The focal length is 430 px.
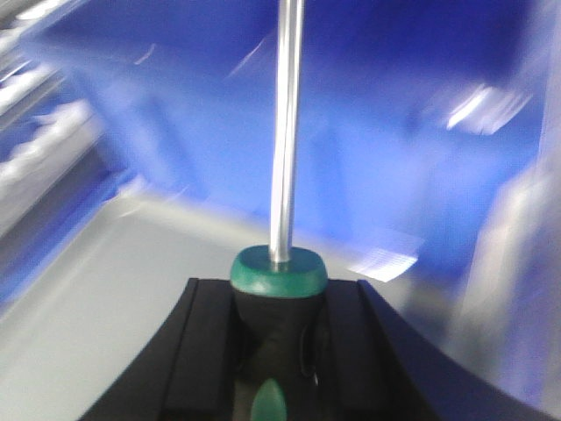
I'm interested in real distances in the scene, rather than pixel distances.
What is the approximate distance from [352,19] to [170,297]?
46.8 cm

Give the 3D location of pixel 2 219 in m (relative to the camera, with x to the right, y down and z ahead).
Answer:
(-0.262, 0.022, 0.412)

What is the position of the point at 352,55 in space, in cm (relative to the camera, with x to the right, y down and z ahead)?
(9.6, -18.5, 57.2)

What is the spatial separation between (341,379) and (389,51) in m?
0.56

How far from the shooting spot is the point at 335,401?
7.8cm

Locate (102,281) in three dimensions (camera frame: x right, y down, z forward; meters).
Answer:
(-0.146, 0.069, 0.356)

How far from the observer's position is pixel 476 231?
25.9cm

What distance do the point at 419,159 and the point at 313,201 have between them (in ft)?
0.32

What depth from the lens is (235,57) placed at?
0.54 metres

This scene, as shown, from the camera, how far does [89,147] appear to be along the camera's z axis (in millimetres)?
476

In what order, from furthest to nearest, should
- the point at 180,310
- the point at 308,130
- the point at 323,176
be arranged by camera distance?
the point at 323,176 > the point at 308,130 > the point at 180,310

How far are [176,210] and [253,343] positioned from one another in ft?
1.01

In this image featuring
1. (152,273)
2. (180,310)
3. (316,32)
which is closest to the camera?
(180,310)

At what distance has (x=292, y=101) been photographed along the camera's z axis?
0.10 m

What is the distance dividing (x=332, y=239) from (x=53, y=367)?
0.23m

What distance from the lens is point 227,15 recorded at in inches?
19.94

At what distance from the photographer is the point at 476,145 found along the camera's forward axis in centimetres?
20.6

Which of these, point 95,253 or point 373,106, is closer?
point 373,106

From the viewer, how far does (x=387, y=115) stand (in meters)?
0.20

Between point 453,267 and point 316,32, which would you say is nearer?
point 453,267

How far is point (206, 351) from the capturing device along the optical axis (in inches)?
3.20

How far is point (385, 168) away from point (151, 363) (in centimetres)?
19.8

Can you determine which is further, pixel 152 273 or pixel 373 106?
pixel 152 273
